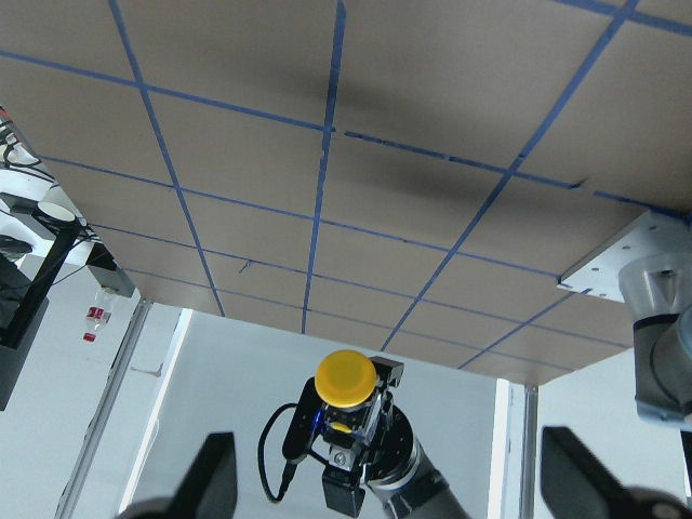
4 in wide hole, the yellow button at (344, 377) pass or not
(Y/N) Y.
